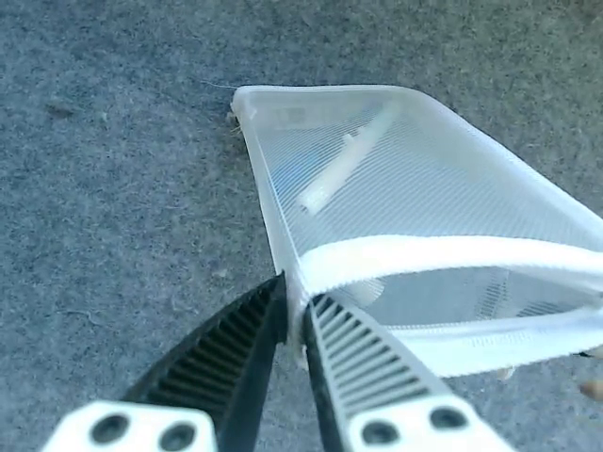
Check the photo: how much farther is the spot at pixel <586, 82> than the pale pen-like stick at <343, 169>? Around 6.5 cm
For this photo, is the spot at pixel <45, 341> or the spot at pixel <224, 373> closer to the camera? The spot at pixel <224, 373>
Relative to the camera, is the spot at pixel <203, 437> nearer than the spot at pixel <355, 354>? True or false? True
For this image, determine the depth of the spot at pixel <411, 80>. Around 30.8 cm
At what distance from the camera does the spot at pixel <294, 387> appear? Around 29.1 cm
